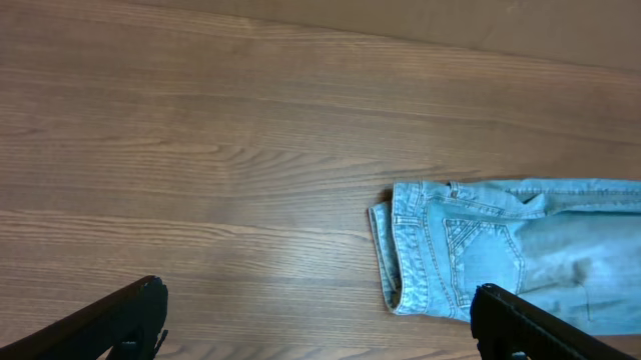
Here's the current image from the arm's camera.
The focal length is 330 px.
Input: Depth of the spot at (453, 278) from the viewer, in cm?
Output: Around 48.0 cm.
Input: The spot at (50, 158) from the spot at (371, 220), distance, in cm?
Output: Roughly 48.0 cm in a straight line.
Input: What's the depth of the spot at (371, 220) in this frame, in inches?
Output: Around 19.9 in.
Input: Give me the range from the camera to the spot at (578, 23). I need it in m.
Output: Its depth is about 0.578 m.
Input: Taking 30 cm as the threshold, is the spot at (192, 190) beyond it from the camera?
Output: Yes
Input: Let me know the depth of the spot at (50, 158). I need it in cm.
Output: It's about 46.6 cm away.
